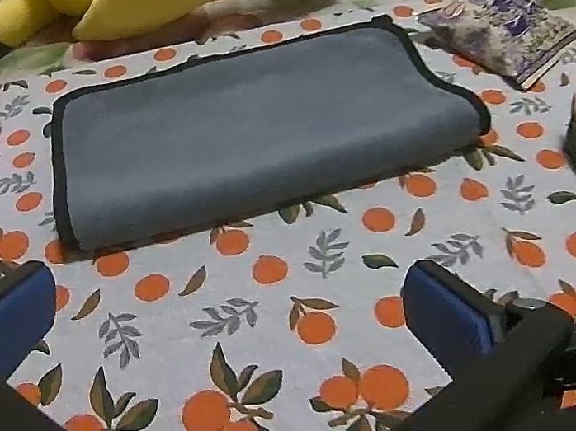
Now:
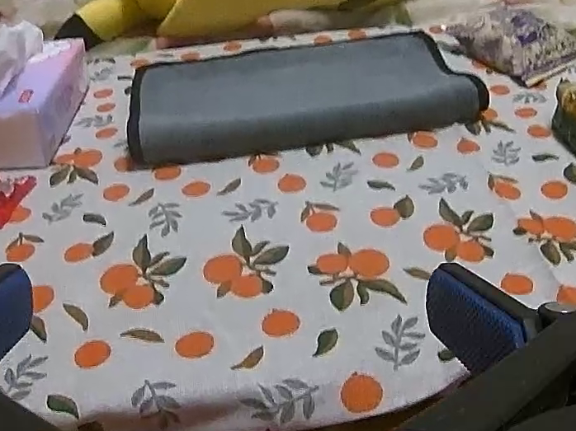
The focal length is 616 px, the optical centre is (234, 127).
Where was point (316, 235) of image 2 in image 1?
[313, 349]
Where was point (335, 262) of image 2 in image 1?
[343, 390]
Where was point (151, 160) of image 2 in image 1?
[89, 247]
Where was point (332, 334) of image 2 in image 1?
out of view
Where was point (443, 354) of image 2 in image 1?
out of view
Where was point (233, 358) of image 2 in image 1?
out of view
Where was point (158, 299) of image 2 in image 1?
out of view
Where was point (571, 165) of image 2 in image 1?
out of view
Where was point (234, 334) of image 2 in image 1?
out of view
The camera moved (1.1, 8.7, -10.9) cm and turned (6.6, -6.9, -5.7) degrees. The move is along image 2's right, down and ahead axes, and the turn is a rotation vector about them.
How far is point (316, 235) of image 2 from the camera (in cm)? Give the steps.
In image 1: (313, 349)
Lens distortion: too large to triangulate
Depth by eye ~ 39.6 cm
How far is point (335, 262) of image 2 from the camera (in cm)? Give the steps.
In image 1: (343, 390)
Lens distortion: too large to triangulate
Depth by eye ~ 37.0 cm
